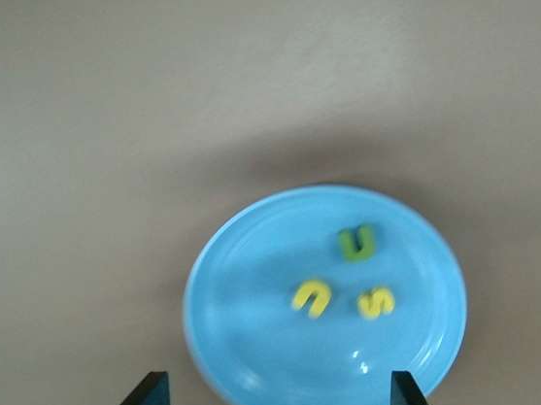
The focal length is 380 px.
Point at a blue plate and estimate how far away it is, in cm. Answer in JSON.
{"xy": [303, 374], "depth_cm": 29.7}
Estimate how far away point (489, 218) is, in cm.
26.5
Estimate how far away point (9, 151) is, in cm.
25.5
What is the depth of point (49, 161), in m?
0.257
